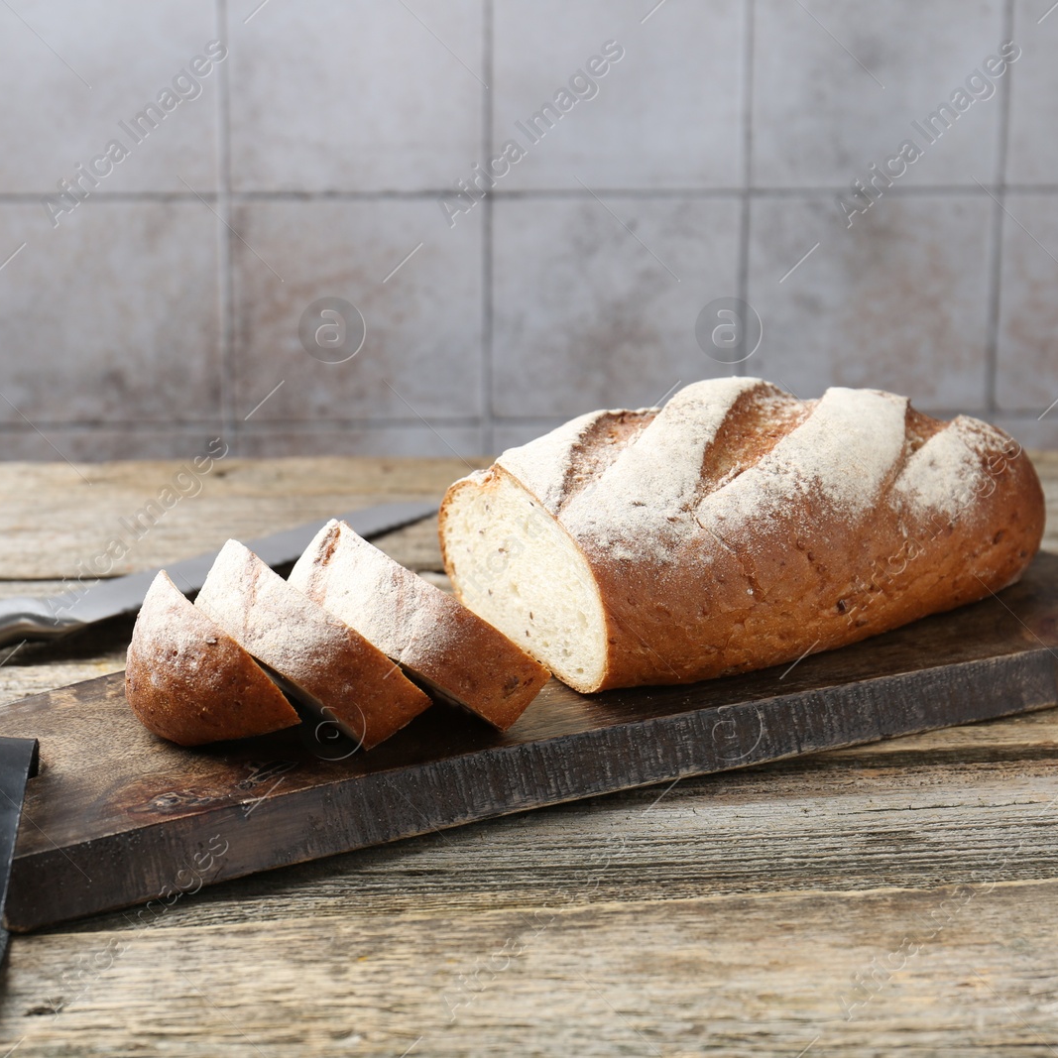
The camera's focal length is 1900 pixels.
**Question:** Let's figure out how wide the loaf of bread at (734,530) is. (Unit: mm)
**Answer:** 91

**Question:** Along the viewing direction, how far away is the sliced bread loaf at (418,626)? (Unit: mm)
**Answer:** 539

